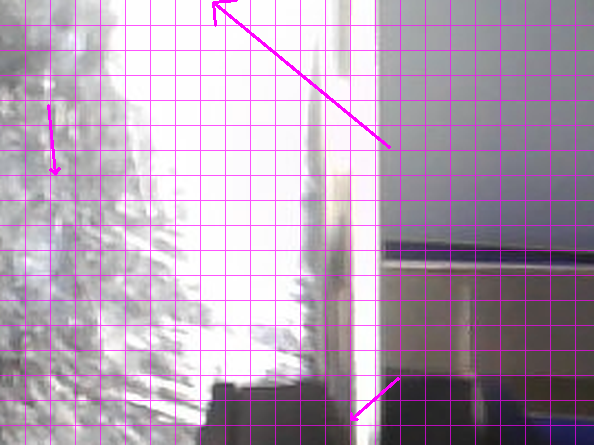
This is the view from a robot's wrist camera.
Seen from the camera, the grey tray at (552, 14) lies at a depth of 40.0 centimeters.
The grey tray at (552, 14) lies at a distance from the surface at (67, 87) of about 28.5 centimeters.
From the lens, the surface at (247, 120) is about 14.7 centimeters away.
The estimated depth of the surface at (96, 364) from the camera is 15.1 centimeters.
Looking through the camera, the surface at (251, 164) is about 14.7 centimeters away.
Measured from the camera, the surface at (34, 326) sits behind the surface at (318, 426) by 5.0 centimeters.
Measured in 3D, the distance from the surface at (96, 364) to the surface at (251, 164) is 3.4 centimeters.
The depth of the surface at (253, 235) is 14.7 centimeters.
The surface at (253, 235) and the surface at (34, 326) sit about 3.3 centimeters from each other.
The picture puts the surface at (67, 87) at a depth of 15.2 centimeters.
